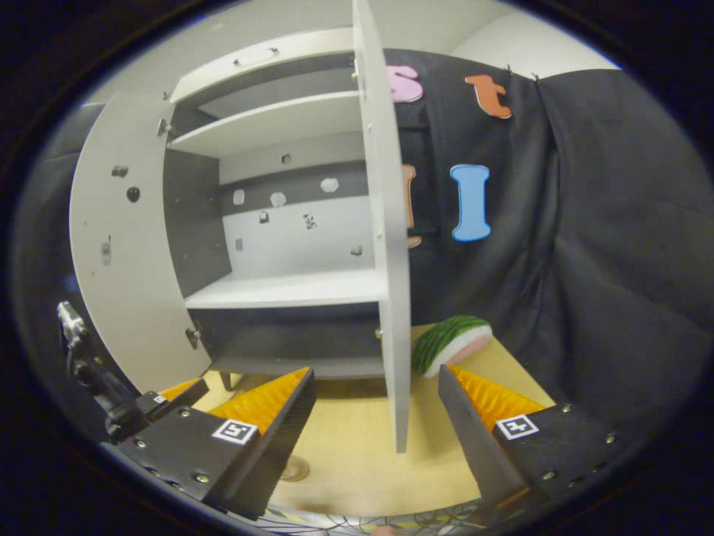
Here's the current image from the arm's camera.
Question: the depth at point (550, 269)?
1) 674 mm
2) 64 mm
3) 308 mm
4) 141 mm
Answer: 1

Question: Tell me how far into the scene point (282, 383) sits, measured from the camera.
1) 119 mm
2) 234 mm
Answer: 1

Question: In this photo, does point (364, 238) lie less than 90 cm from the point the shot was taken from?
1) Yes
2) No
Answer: 1

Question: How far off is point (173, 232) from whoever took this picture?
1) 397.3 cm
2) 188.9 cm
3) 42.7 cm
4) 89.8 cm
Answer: 3

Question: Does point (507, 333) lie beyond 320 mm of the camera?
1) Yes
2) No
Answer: 1

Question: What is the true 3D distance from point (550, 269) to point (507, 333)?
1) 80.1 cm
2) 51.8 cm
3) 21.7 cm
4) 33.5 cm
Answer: 4

